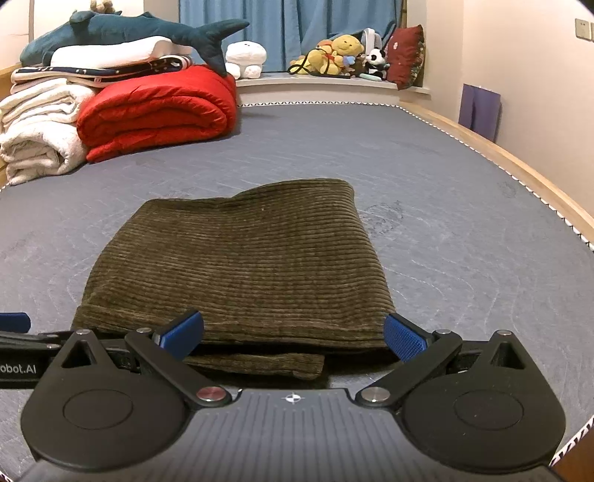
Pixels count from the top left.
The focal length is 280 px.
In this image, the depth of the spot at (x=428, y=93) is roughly 126 centimeters.
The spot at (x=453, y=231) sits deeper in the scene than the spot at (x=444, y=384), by 37 centimeters.
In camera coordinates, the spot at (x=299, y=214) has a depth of 34 centimeters.
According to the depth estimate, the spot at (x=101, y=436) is 4 centimeters from the camera.
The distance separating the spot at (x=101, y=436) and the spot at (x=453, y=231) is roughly 50 centimeters.
